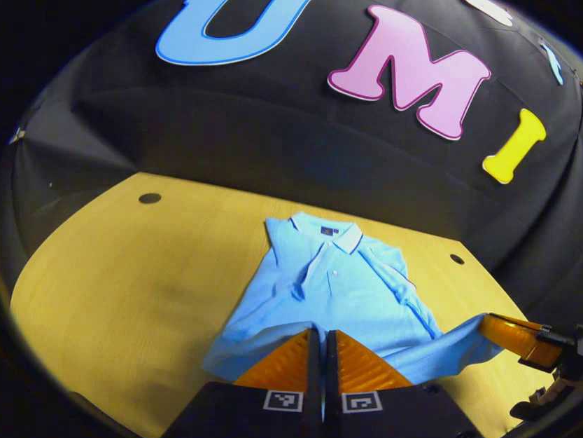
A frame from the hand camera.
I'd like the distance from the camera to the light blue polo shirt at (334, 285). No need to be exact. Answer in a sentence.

From the look of it, the light blue polo shirt at (334, 285) is 333 millimetres from the camera.

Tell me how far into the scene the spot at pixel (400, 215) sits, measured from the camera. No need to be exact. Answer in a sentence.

Relative to the camera, the spot at pixel (400, 215) sits at a depth of 557 millimetres.

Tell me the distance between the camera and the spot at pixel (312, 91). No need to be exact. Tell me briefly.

The spot at pixel (312, 91) sits 361 millimetres from the camera.

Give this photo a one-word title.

Laundry

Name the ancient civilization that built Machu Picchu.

The Inca

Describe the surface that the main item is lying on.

It is lying on a light wooden tabletop with dark round holes near its far corners.

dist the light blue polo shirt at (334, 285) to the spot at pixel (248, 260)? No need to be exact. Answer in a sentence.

The Euclidean distance from the light blue polo shirt at (334, 285) to the spot at pixel (248, 260) measures 142 millimetres.

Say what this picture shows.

Orange-fingered robot grippers are handling a light blue polo shirt on a wooden table, in front of a black curtain with colorful letters on it.

